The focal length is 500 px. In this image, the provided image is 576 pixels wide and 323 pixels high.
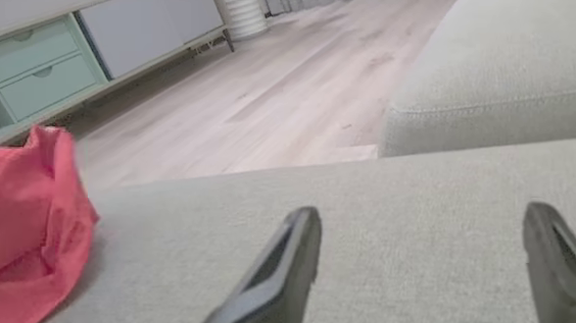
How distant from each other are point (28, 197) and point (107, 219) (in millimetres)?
97

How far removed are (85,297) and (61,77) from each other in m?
2.190

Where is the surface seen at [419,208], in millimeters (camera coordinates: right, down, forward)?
(80, 29, 302)

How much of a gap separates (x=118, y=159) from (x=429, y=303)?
1.873 m

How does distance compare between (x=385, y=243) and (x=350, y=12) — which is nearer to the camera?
(x=385, y=243)

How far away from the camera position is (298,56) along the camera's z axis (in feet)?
8.636

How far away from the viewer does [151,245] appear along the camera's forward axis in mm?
390

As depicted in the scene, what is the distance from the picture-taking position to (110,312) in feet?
1.060

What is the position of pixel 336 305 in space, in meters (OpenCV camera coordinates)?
(0.023, 0.071, 0.247)

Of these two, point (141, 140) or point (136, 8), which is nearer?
point (141, 140)

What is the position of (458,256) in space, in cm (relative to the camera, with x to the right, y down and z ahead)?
(8.5, 4.9, 24.4)

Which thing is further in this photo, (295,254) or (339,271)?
(339,271)

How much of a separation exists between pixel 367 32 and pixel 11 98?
1593mm

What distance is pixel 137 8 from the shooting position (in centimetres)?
269.0

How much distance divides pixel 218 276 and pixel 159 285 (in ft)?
0.132

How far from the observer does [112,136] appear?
7.568 feet

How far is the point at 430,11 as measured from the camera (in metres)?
2.675

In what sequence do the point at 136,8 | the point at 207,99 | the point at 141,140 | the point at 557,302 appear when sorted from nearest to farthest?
1. the point at 557,302
2. the point at 141,140
3. the point at 207,99
4. the point at 136,8

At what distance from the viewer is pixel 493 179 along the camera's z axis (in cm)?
30.5

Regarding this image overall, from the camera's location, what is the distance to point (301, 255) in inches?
3.79

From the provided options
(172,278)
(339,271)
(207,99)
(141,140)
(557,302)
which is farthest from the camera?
(207,99)

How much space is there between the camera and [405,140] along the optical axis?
0.591m

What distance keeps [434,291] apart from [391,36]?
2.373m
